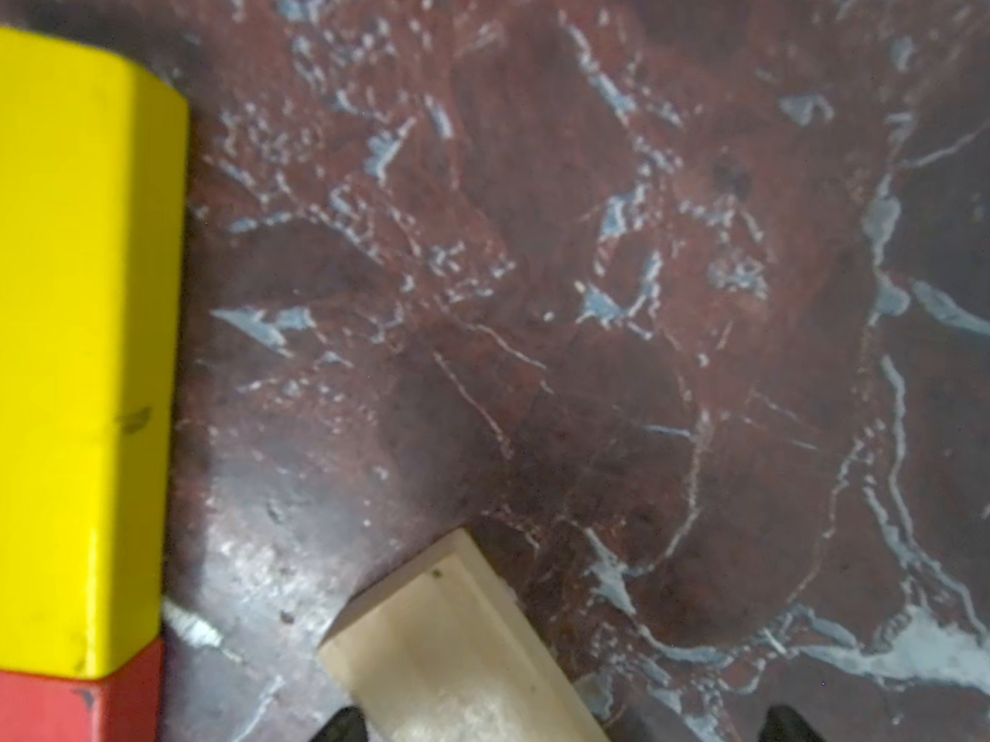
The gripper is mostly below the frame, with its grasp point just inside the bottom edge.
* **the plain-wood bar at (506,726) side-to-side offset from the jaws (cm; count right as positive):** -1.1
